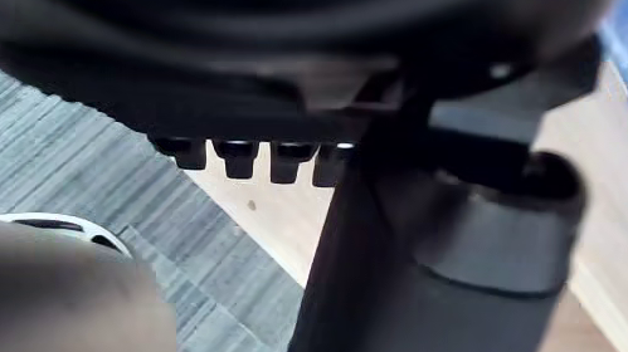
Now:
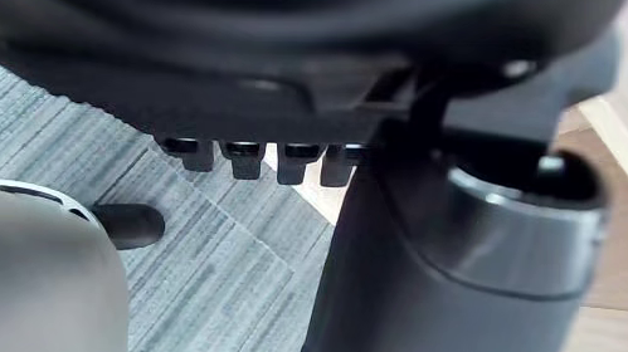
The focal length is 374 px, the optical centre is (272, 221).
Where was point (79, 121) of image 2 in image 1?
[58, 196]
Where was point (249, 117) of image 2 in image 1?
on the gripper
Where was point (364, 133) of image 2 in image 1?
on the gripper
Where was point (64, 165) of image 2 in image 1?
hidden
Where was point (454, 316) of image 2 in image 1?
moved
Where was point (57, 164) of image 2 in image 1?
hidden
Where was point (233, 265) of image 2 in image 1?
[211, 351]
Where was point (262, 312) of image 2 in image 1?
out of view
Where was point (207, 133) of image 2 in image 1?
on the gripper
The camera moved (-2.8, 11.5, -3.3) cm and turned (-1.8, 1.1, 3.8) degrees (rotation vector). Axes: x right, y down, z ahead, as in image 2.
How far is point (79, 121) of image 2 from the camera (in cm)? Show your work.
In image 1: (58, 196)
Lens distortion: small
With the camera's turn undone = (58, 196) rotated by (1.8, -1.1, -3.8) degrees = (46, 199)
Shift in y = 199 - 121 = 78 px
Pixels from centre = 199 - 221 = -22 px
Depth = (focal length * move down - pixels from centre * move ahead) / shift = (374 * 11.5 - (-22) * (-3.3)) / 78 = (4301 - 72.6) / 78 = 4228.4 / 78 = 54.2 cm
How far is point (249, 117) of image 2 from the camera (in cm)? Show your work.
In image 1: it moves with the camera, so can't triangulate
Depth by eye ≈ 6.3 cm
